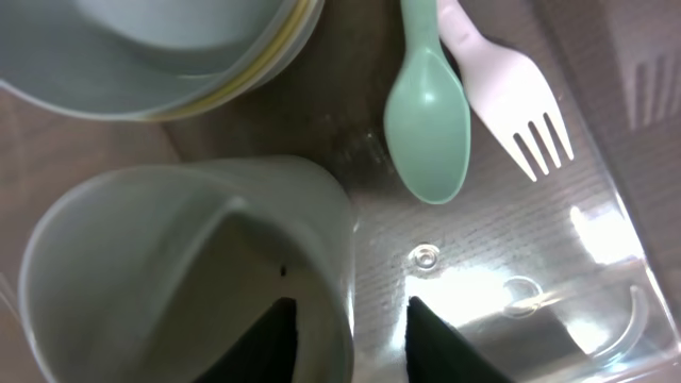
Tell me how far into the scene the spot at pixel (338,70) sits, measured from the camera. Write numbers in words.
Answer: one hundred forty-four millimetres
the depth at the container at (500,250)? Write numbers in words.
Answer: one hundred forty-eight millimetres
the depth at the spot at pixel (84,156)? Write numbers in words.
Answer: one hundred seventy-one millimetres
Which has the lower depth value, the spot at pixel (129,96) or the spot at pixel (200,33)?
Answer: the spot at pixel (129,96)
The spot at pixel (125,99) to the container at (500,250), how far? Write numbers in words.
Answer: one hundred fifty-two millimetres
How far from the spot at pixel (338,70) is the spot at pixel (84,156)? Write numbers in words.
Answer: one hundred thirty-four millimetres
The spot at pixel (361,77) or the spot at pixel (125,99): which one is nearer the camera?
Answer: the spot at pixel (125,99)
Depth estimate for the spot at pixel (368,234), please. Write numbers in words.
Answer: one hundred fifty-five millimetres
